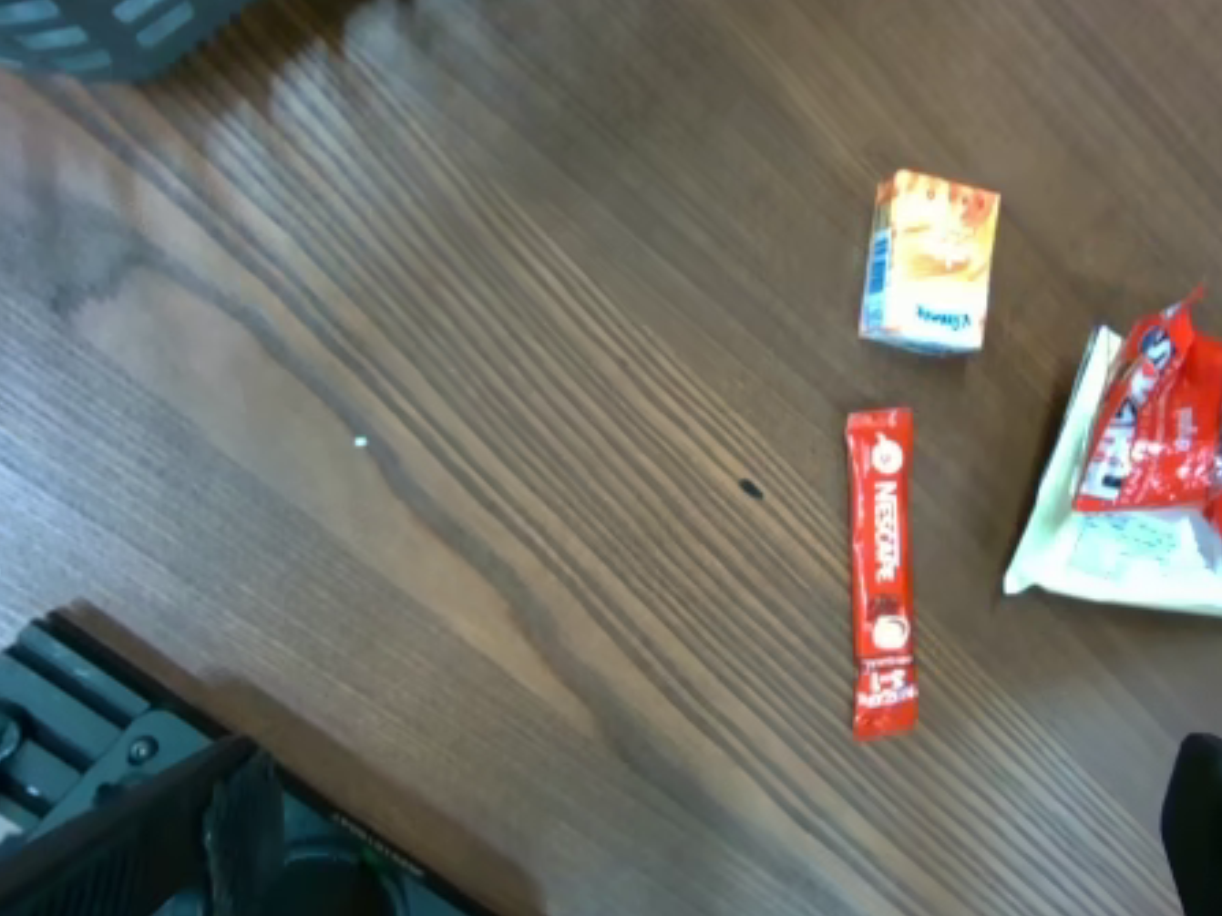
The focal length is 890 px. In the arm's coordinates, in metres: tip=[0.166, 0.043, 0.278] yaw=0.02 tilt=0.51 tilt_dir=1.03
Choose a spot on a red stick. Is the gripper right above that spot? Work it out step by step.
Red stick: pixel (884, 575)
Where the gripper would land: (523, 526)
Offset right in the image ≈ 0.165 m
Offset up in the image ≈ -0.024 m
Image right, in the arm's axes = (cos(yaw), sin(yaw)) = (cos(0.02), sin(0.02)) = (1.000, 0.020)
Image up, in the arm's axes = (-sin(yaw), cos(yaw)) = (-0.020, 1.000)
Move = offset right × image right + offset up × image up = 0.165 × (1.000, 0.020) + (-0.024) × (-0.020, 1.000) = (0.165, -0.021) m
Goal = tip + move = (0.166, 0.043) + (0.165, -0.021) = (0.331, 0.022) m
Distance to move = √(0.165² + (-0.021)²) = 0.166 m
Lined up (within 0.02 m)? 0.166 ≥ 0.02, so no
